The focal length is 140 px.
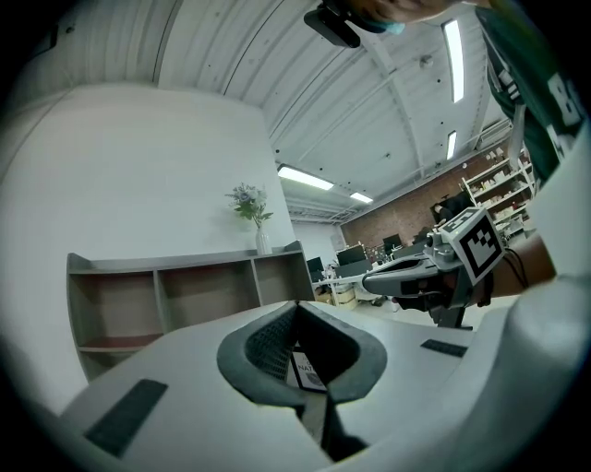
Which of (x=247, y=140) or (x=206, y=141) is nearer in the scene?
(x=206, y=141)

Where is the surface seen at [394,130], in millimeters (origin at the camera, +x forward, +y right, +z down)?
(2121, 2037, -2159)

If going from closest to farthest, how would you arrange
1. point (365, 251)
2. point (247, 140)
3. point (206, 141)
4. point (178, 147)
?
point (178, 147)
point (206, 141)
point (247, 140)
point (365, 251)

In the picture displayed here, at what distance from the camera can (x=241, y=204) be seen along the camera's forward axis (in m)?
0.622

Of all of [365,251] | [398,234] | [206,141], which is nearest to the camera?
[206,141]

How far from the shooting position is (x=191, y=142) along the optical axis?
727 millimetres

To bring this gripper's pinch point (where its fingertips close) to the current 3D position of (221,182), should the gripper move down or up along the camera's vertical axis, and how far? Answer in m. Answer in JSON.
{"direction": "up", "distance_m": 0.386}

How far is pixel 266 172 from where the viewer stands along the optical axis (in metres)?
1.067

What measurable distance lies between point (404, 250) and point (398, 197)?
11.822 feet

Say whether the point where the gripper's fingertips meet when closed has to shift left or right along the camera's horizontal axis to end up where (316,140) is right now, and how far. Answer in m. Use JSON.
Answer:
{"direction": "right", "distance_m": 0.357}

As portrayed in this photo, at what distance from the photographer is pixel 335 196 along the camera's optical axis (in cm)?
447.4

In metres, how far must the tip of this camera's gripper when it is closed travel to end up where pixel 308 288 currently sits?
0.681

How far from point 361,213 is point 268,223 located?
5.430 m

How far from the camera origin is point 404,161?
3.226 metres

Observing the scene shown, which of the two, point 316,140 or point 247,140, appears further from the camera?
point 316,140

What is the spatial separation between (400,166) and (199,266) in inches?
200.73

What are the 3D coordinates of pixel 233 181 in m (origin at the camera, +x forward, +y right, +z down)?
(0.849, -0.418, -0.356)

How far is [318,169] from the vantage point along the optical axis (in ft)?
10.059

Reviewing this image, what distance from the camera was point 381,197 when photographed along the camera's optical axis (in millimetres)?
5035

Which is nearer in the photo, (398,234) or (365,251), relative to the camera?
(365,251)

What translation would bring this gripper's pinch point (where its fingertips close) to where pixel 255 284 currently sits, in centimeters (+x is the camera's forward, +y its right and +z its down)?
(45.5, -18.2, 16.1)

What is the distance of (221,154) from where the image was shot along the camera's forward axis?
85.3 centimetres

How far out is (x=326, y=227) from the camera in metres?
5.616

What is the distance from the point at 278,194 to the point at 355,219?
217.26 inches

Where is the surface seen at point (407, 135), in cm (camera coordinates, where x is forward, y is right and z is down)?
(226.5, 253.6, -225.1)

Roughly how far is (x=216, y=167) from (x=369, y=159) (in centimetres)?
351.2

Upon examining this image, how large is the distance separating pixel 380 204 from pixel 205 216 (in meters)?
5.969
